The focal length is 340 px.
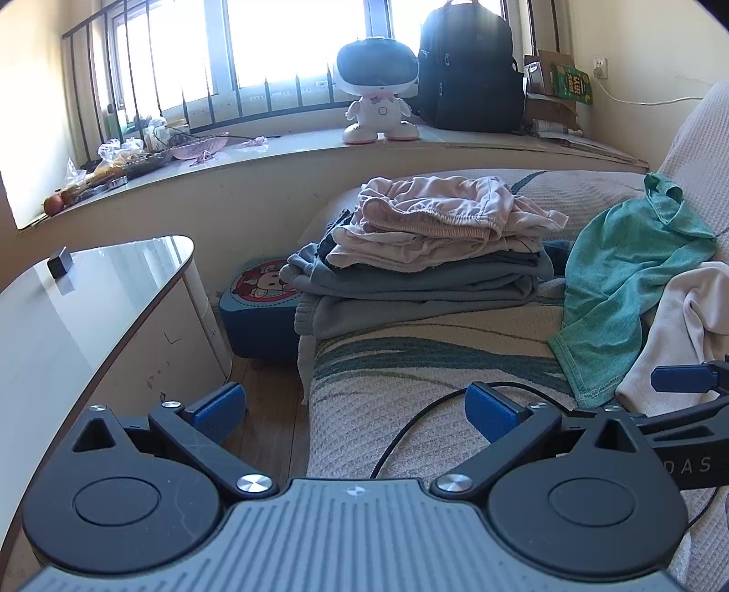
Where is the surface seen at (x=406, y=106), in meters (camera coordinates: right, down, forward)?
(0.137, -0.515, 0.775)

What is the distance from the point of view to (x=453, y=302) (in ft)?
1.281

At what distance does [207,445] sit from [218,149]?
1193 millimetres

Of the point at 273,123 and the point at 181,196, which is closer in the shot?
the point at 181,196

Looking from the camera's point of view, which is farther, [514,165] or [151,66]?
[151,66]

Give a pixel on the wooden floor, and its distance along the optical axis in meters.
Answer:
(269,391), 0.832 meters

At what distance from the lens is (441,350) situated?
1.091ft

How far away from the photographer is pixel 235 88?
1.136 meters

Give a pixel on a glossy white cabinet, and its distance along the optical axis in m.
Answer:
(91, 310), 0.387 m

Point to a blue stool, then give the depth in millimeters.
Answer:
(259, 313), 739 millimeters

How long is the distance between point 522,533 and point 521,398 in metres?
0.270

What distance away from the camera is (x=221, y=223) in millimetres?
880

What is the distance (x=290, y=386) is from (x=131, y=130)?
1.369 meters

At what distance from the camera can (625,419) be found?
0.070 m

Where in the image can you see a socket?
[603,67]

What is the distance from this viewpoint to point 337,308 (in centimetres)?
41.3

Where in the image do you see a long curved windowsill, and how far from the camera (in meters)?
(283, 150), 0.825 meters

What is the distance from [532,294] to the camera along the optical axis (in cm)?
39.0

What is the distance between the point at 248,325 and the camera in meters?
0.760

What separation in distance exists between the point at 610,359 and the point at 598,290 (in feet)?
0.346

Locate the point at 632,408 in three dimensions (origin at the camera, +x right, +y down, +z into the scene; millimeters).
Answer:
(271, 102, 236)

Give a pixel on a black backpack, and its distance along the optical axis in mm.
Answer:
[469, 68], 849 mm

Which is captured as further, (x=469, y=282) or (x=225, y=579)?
(x=469, y=282)
